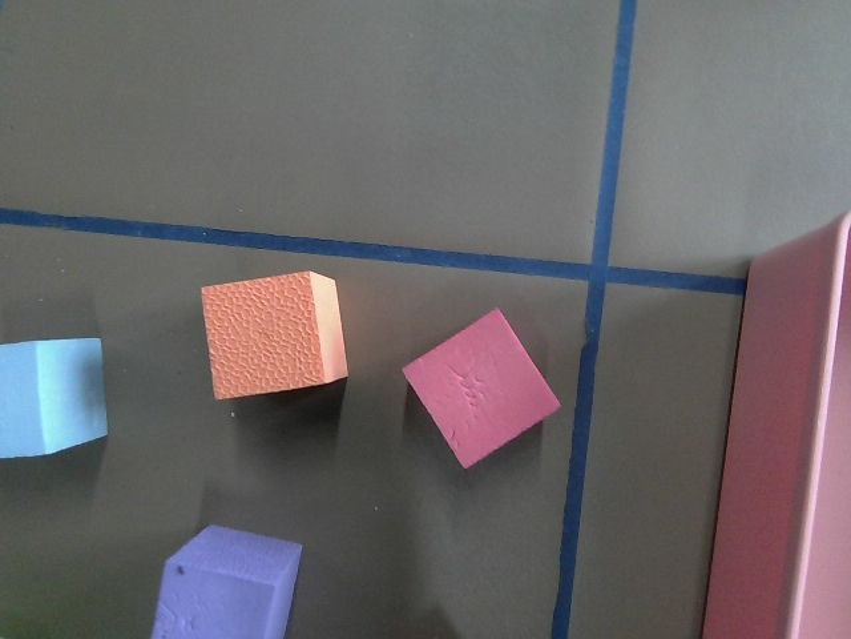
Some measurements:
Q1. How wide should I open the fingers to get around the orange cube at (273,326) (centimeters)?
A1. 7.7 cm

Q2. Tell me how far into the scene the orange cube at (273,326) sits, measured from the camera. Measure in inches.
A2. 12.6 in

